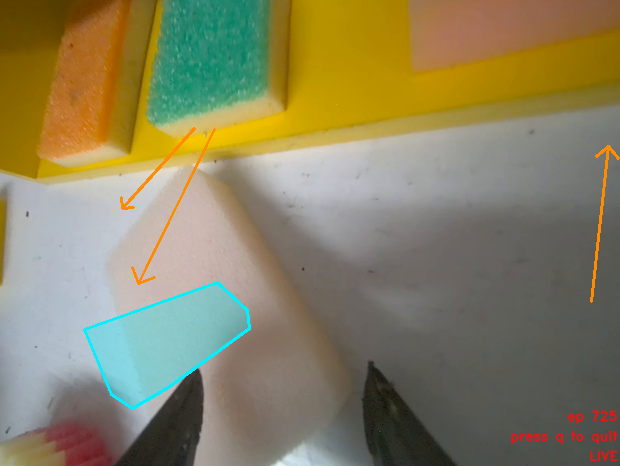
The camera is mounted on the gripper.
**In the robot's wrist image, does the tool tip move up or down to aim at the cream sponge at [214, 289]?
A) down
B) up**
B

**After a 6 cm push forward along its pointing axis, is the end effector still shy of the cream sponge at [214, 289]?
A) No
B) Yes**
A

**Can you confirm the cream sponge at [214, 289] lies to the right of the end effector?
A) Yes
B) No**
B

